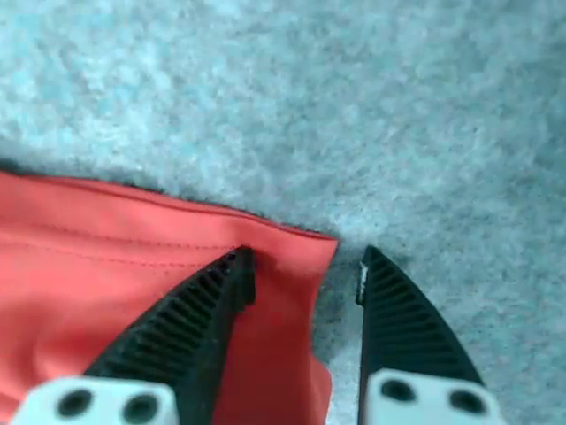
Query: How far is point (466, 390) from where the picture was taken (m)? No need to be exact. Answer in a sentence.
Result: From the viewpoint of this photo, point (466, 390) is 0.07m away.
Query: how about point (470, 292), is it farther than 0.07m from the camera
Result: yes
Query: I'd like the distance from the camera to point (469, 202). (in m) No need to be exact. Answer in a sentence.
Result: Point (469, 202) is at a depth of 0.11m.
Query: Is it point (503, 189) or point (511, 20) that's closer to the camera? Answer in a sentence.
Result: Comparing how far point (503, 189) and point (511, 20) are from the camera, the nearer is point (511, 20).
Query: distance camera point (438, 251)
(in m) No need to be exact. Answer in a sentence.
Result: The camera is separated from point (438, 251) by 0.12m.
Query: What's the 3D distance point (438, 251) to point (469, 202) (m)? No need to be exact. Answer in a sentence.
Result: Measured point to point, point (438, 251) and point (469, 202) are 0.02m apart.
